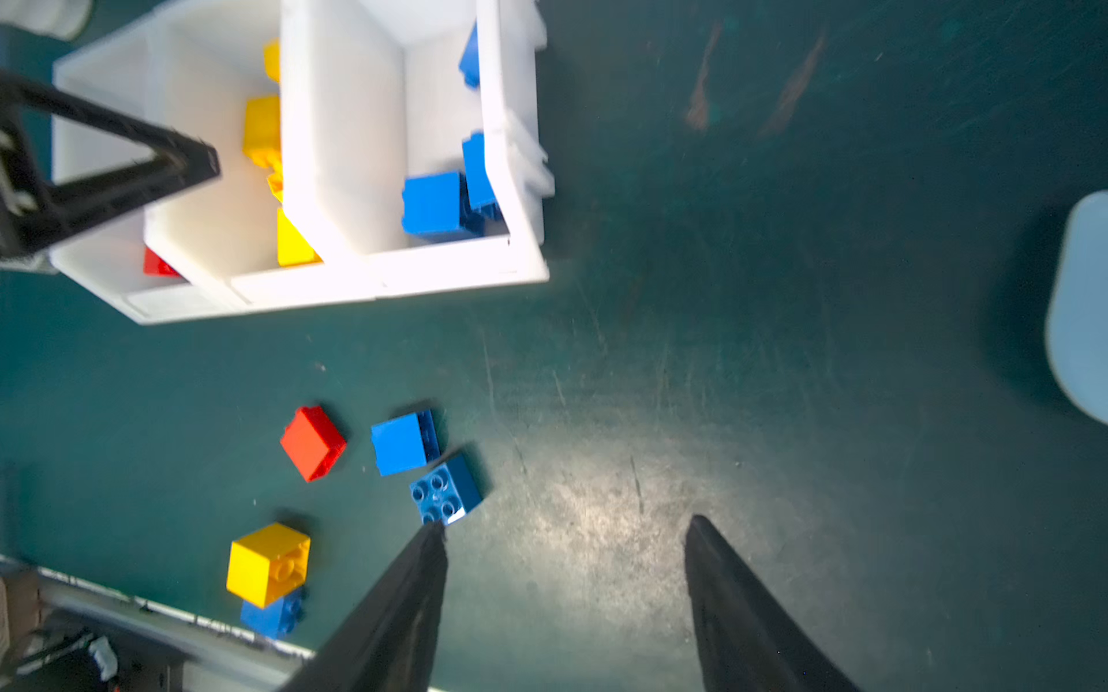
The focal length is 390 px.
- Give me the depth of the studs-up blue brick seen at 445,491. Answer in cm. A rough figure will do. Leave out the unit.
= 24
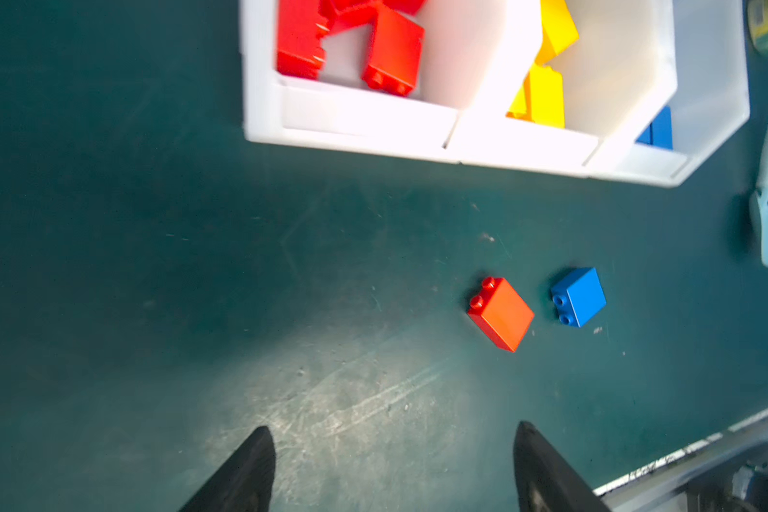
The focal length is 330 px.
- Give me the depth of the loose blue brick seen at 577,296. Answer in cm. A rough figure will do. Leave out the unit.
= 25
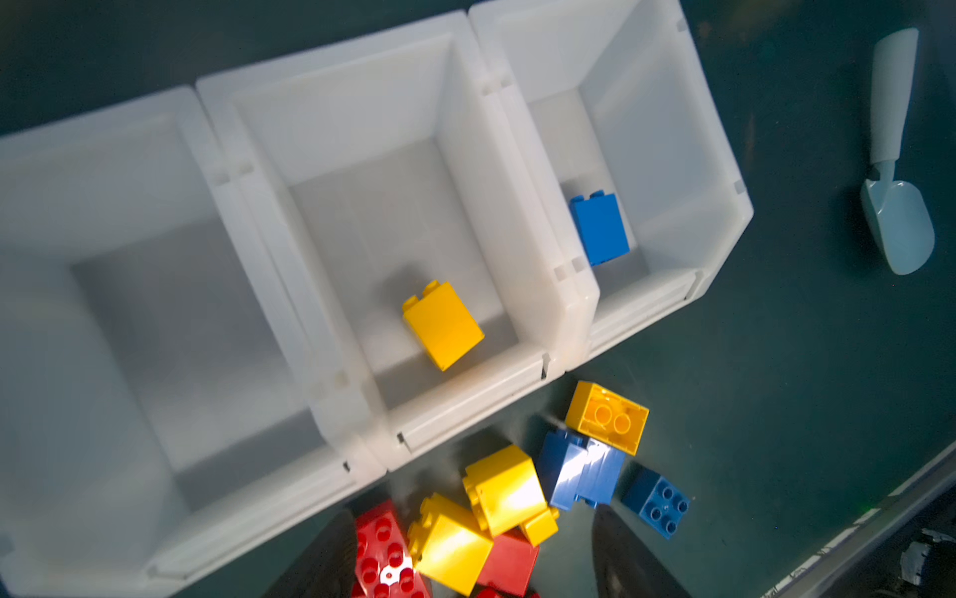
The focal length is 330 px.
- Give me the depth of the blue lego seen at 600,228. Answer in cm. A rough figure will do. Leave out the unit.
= 22
